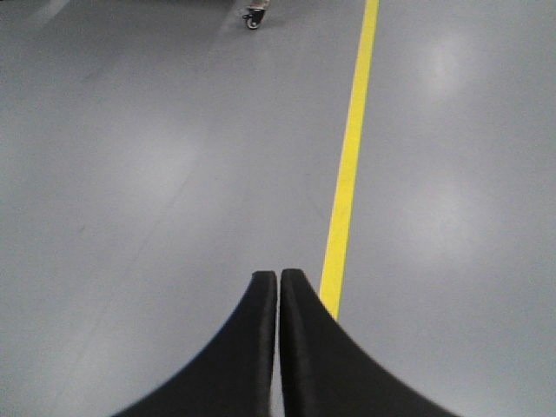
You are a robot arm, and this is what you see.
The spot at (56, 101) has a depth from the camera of 1.70m.
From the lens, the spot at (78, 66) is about 1.83m away.
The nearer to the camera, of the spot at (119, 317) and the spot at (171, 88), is the spot at (119, 317).
